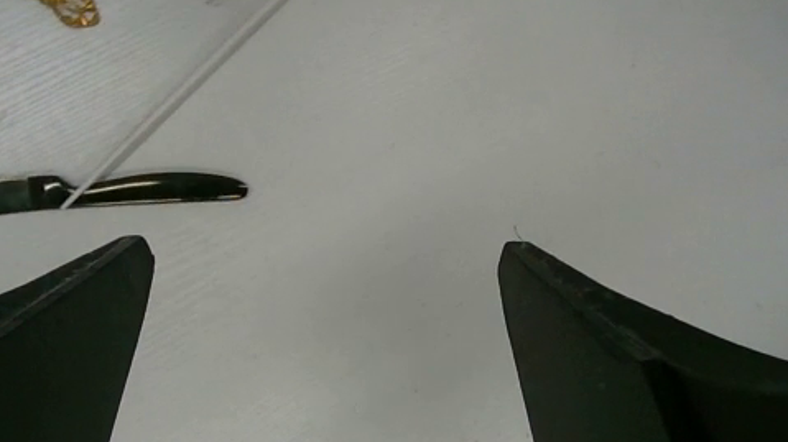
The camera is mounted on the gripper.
Operator: If the gripper swept sideways toward the black knife located at [45, 194], which of its sides, left or right, would the gripper reach first, as seen from the camera?
Robot: right
Operator: If the black knife located at [45, 194] is going to bump into the chopstick located at [216, 55] by moving sideways, it has to move which way in the picture, left or right?
Robot: right
Operator: In a left-right flipped copy of this image, is the gripper to the left or right of the chopstick located at [216, 55]?
Robot: left
